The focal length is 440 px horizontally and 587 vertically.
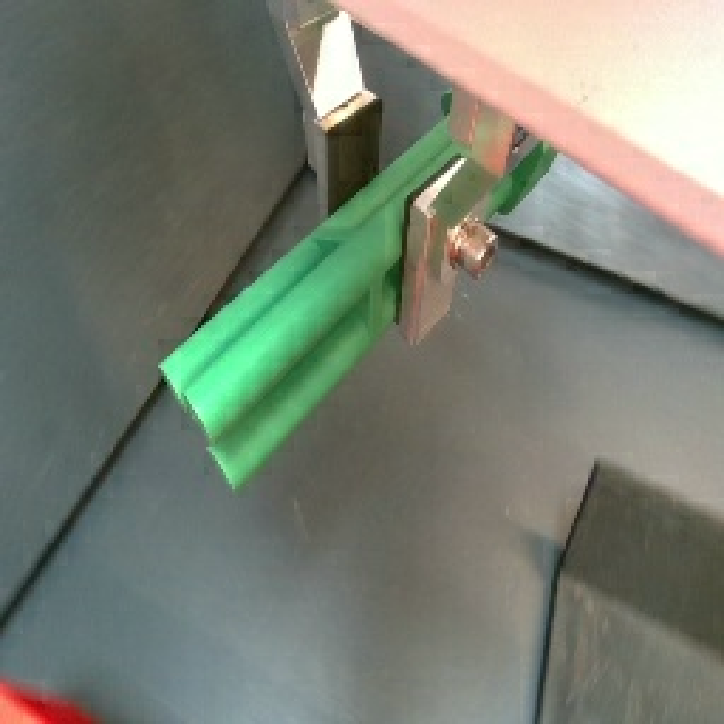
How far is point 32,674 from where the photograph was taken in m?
0.178

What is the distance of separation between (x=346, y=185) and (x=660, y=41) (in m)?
0.098

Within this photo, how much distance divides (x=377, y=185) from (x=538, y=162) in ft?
0.221

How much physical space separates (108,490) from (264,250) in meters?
0.139

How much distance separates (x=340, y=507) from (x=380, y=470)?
2.4cm

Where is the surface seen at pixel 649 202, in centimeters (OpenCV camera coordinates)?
(4.2, -1.7, 6.2)

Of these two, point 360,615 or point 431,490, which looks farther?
point 431,490

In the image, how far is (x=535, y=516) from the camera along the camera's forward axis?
0.685ft

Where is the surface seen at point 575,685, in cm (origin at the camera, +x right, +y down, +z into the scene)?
(8.7, 9.4, 17.1)

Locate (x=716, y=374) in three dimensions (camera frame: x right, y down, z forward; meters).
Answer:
(0.203, 0.004, 0.245)

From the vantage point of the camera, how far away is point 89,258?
0.698 feet

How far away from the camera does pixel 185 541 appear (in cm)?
20.2

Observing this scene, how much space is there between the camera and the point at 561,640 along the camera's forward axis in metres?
0.178

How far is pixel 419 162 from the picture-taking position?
0.141 m

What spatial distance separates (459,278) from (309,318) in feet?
0.596

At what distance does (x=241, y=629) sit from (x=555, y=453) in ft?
0.531

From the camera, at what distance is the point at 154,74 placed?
242 millimetres

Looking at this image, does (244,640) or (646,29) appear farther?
(244,640)

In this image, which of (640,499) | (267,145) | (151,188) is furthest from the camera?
(267,145)

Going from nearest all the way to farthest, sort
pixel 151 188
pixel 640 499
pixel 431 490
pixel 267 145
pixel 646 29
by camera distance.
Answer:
pixel 646 29 < pixel 640 499 < pixel 431 490 < pixel 151 188 < pixel 267 145

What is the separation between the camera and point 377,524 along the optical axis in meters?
0.206

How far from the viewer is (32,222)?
198 mm

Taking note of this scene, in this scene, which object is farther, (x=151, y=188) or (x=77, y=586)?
(x=151, y=188)
